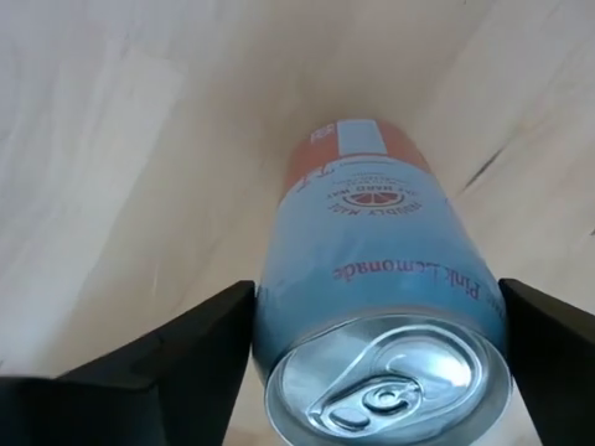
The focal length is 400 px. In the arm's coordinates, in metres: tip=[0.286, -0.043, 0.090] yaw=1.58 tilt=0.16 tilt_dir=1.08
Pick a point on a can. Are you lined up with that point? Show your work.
Can: at (381, 333)
Spot straight below the gripper: (368, 297)
Gap right in the picture: about -0.004 m
Gap up in the picture: about 0.010 m, ignoring height (the point only appears below the landing spot because of the viewpoint)
Picture right, in the arm's axes = (cos(yaw), sin(yaw)) = (cos(1.58), sin(1.58)) = (-0.009, 1.000)
Picture up, in the arm's axes = (-sin(yaw), cos(yaw)) = (-1.000, -0.009)
Move = gap right * picture right + gap up * picture up = -0.004 * (-0.009, 1.000) + 0.010 * (-1.000, -0.009) = (-0.010, -0.004) m
Target = tip + move = (0.286, -0.043) + (-0.010, -0.004) = (0.276, -0.047) m
Length of the move = sqrt((-0.010)^2 + (-0.004)^2) = 0.011 m
Lined up (within 0.02 m)? 0.011 < 0.02, so yes
